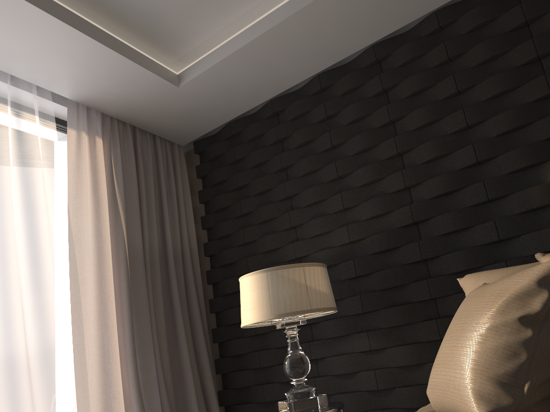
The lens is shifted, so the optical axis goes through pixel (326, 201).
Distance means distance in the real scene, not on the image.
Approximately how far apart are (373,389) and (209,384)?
3.81ft

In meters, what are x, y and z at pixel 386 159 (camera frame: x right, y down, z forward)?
(0.33, -0.24, 2.65)

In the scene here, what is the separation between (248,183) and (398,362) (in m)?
1.54

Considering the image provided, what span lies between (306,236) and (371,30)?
1.26 meters

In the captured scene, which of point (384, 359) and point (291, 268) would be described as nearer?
point (291, 268)

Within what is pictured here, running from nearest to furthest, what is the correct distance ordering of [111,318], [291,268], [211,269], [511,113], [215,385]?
1. [291,268]
2. [511,113]
3. [111,318]
4. [215,385]
5. [211,269]

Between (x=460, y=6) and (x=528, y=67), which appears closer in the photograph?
(x=528, y=67)

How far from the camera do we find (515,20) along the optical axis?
2.33m

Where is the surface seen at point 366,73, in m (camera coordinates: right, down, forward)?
(0.23, -0.76, 2.81)

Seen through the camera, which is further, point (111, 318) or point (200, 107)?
point (200, 107)

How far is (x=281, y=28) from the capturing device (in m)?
2.52

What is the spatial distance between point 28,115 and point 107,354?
136 centimetres

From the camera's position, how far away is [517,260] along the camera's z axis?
7.10ft

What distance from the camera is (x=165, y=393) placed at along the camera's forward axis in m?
2.72

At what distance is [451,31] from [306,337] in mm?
1914

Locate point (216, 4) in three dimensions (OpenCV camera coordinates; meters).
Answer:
(-0.59, -1.05, 2.52)

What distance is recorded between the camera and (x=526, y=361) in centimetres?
108

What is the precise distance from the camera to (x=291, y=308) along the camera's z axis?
2.05 meters

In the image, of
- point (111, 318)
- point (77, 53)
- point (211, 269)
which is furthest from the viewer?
point (211, 269)

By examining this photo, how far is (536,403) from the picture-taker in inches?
41.8

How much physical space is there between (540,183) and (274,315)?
1.35m

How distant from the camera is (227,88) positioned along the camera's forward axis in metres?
2.98

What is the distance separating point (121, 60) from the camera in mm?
2544
